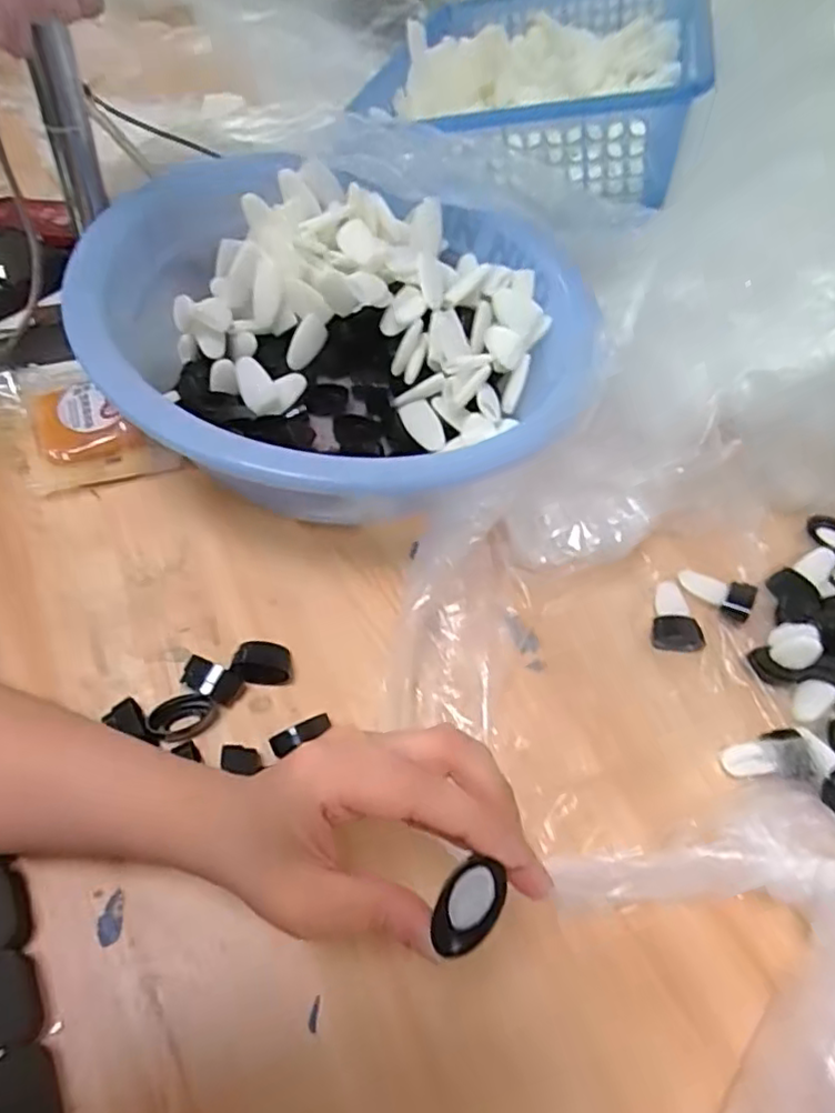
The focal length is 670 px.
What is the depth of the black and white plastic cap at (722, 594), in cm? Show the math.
Opposite edges: (677, 577), (756, 600)
Actual size: about 5.7 cm
Size in pixels = sqrt((756 - 677)^2 + (600 - 577)^2) = 82 px
Depth = focal length * actual size / size in pixels = 670 * 5.7 / 82 = 46.6 cm
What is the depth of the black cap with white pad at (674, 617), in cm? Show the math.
Opposite edges: (673, 581), (673, 652)
Actual size: about 4.8 cm
Size in pixels = 652 - 581 = 71 px
Depth = focal length * actual size / size in pixels = 670 * 4.8 / 71 = 45.3 cm
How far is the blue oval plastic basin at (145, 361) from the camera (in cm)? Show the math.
Opposite edges: (64, 272), (580, 410)
Actual size: about 37.9 cm
Size in pixels = sqrt((580 - 64)^2 + (410 - 272)^2) = 534 px
Depth = focal length * actual size / size in pixels = 670 * 37.9 / 534 = 47.6 cm
